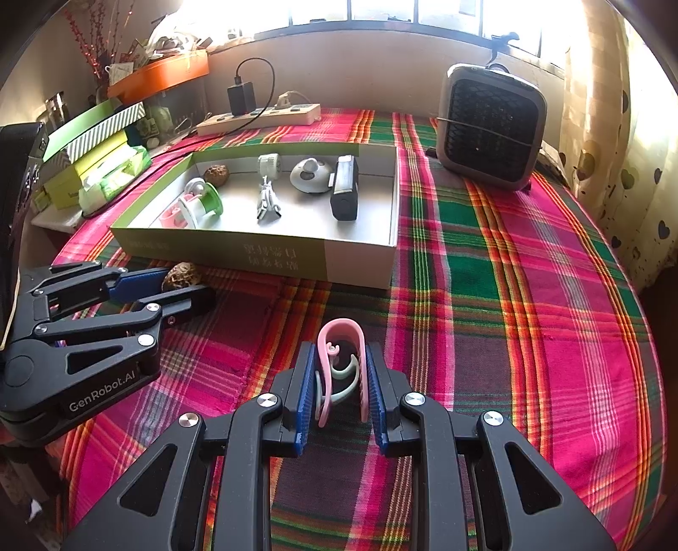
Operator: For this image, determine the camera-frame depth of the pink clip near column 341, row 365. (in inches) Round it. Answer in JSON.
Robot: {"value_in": 5}
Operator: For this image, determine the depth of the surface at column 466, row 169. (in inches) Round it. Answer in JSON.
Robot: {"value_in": 9}
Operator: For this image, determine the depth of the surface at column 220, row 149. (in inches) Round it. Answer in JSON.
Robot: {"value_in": 10}
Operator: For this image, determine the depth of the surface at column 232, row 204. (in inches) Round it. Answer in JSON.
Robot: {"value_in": 9}
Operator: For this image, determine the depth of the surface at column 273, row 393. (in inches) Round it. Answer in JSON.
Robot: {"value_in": 3}
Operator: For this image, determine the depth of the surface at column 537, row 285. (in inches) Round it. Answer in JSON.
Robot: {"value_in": 6}
